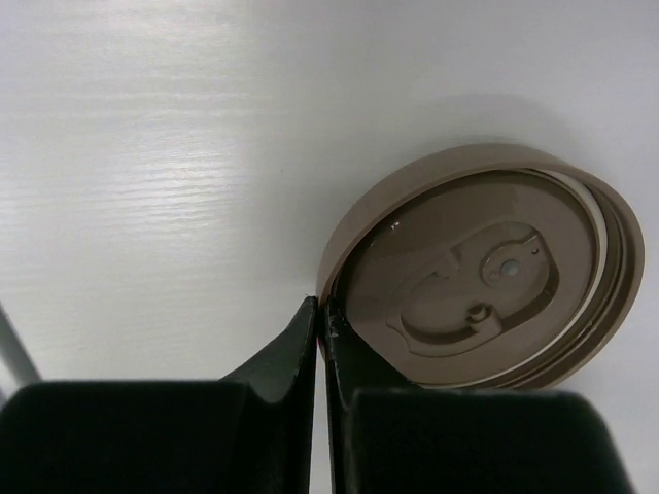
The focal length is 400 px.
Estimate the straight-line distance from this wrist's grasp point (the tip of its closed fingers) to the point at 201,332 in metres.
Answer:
0.060

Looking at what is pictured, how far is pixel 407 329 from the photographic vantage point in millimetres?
156

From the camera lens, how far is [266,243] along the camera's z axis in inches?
6.19

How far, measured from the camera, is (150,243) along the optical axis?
152 mm

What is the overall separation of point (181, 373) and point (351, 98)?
14.1 cm

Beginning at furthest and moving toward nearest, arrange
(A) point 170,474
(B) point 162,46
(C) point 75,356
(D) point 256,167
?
(C) point 75,356, (D) point 256,167, (B) point 162,46, (A) point 170,474

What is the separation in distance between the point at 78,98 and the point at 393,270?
0.383 ft

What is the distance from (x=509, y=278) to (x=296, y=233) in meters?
0.082

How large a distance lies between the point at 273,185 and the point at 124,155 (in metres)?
0.051

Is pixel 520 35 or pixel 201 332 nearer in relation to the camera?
pixel 520 35

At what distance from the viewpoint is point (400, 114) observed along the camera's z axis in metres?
0.138

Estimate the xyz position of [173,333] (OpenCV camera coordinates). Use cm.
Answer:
(-6.7, 3.6, 17.4)

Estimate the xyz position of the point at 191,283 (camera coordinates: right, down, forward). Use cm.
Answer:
(-5.6, 1.3, 16.2)

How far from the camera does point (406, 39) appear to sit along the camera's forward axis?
4.99 inches

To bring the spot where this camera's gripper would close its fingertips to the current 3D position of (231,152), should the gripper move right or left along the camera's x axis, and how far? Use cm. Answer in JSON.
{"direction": "left", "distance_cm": 3.0}

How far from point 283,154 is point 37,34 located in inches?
3.12

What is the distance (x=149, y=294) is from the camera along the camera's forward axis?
16.3 centimetres

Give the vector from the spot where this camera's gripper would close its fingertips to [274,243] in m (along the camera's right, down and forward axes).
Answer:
(-0.018, -0.023, 0.008)

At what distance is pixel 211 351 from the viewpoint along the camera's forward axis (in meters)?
0.181

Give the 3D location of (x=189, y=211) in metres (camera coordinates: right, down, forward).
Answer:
(-0.051, -0.014, 0.148)

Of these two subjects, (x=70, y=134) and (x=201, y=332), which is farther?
(x=201, y=332)

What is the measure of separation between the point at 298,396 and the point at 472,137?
0.379 ft

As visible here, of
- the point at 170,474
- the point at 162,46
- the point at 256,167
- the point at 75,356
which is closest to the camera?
the point at 170,474

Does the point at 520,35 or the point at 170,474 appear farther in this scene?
the point at 520,35

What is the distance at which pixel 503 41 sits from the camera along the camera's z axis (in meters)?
0.130

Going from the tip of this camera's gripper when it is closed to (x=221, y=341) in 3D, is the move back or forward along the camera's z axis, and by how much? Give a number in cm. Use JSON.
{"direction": "forward", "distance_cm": 2.9}

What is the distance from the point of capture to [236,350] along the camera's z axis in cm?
18.2
